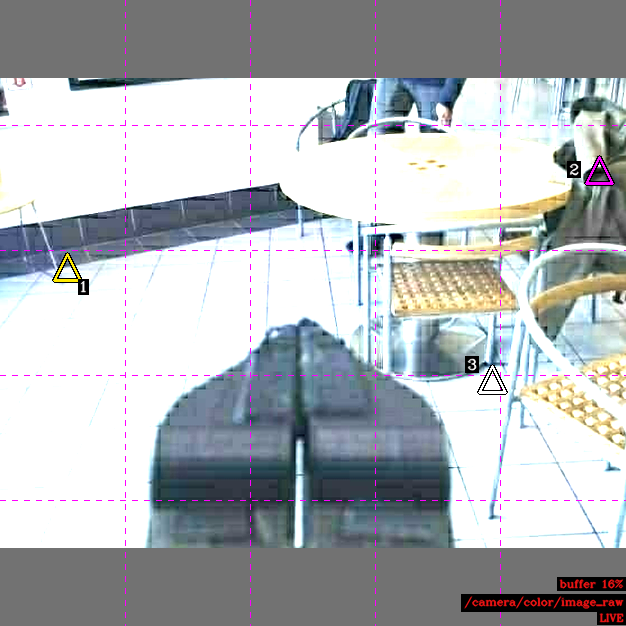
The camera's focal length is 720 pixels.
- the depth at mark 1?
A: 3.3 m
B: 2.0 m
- A
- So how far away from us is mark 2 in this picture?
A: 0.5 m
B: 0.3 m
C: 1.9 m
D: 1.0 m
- C
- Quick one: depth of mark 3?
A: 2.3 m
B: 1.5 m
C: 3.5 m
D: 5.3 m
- A
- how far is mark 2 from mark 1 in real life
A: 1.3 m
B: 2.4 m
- B
